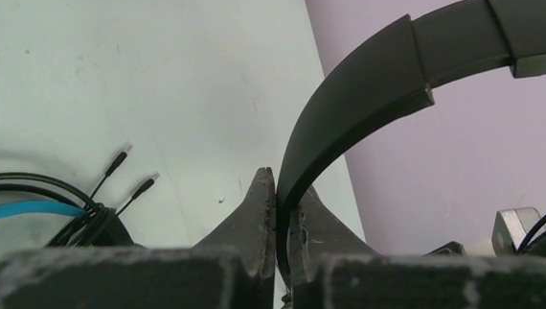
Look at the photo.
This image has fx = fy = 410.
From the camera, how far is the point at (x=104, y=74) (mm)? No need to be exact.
I'd estimate 489 millimetres.
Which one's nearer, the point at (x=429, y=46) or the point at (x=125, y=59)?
The point at (x=429, y=46) is nearer the lens.
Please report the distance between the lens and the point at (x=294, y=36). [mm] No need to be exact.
821 millimetres.
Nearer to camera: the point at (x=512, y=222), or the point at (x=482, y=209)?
The point at (x=512, y=222) is nearer the lens.
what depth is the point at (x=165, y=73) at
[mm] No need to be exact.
557 millimetres, roughly.
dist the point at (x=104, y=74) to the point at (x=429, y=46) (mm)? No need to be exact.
Approximately 477 millimetres.
